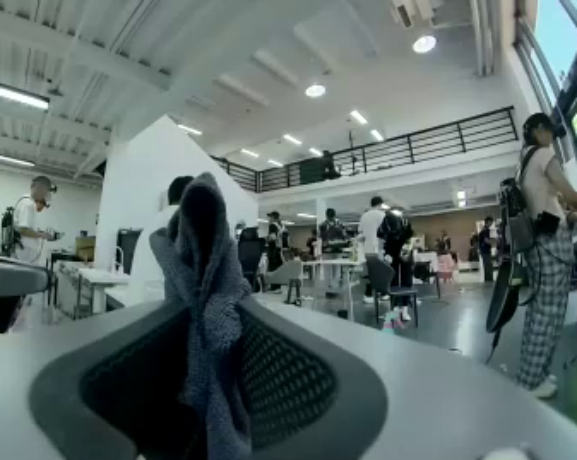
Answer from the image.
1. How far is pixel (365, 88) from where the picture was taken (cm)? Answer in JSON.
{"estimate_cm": 668.2}
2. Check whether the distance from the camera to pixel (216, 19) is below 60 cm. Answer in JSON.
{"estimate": false}
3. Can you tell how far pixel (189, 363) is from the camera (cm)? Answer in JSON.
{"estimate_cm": 10.3}
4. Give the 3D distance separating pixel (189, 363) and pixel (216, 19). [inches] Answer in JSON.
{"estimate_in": 89.0}
